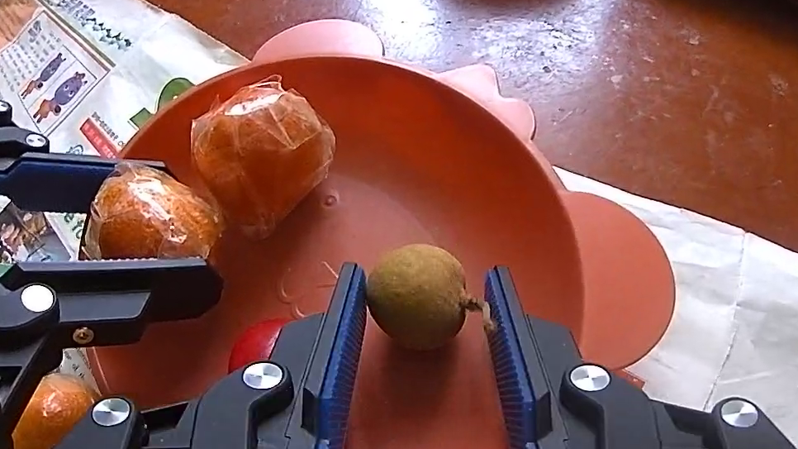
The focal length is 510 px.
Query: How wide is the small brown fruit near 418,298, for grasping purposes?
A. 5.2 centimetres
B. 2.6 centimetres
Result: B. 2.6 centimetres
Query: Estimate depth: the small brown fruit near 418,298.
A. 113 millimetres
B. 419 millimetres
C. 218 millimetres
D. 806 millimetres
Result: A. 113 millimetres
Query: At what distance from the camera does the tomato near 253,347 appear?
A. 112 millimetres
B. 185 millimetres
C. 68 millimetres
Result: A. 112 millimetres
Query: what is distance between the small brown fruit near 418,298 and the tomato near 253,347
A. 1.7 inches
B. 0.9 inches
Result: A. 1.7 inches
